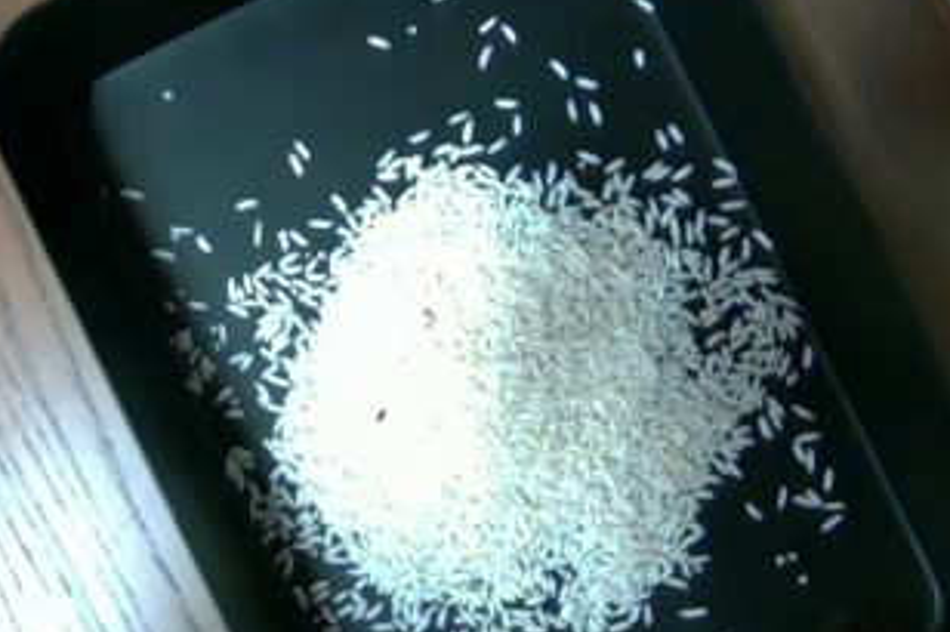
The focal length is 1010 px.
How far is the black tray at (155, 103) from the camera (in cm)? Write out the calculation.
Real size ≈ 19.7 cm
Opposite edges: (190, 543), (857, 210)
Size in pixels = √((857 - 190)² + (543 - 210)²) = 746 px
Depth = focal length × real size / size in pixels = 1010 × 19.7 / 746 = 26.7 cm
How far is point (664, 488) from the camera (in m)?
0.280
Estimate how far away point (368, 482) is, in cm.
28.4
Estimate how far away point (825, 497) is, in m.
0.278
